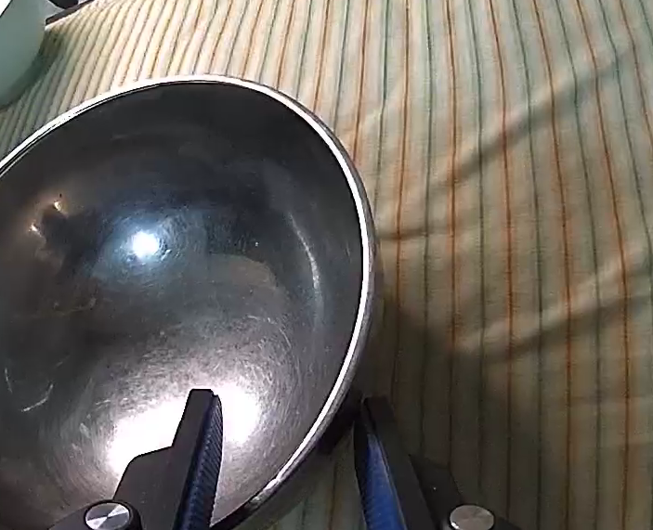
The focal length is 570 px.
Prompt: From the camera's point of view, is the surface at (x=84, y=471) more than 200 millimeters away? Yes or no?
Response: no

Prompt: How far away from the viewer does the surface at (x=517, y=360) sit? [mm] Tell me briefly.
Response: 165 millimeters or so.

Prompt: Quick check: how far is the surface at (x=517, y=360) from the surface at (x=84, y=471)? [mm] Tell me briefly.
Response: About 133 millimeters apart.

Prompt: In this image, is the surface at (x=594, y=270) over 120 millimeters away from the camera? Yes or no?
Response: yes

Prompt: the depth at the surface at (x=548, y=169)? [mm] Tell me briefly.
Response: Looks like 181 millimeters.

Prompt: Say which is more distant from the camera: the surface at (x=465, y=248) or the surface at (x=614, y=387). Answer in a sentence.
Response: The surface at (x=465, y=248) is further.

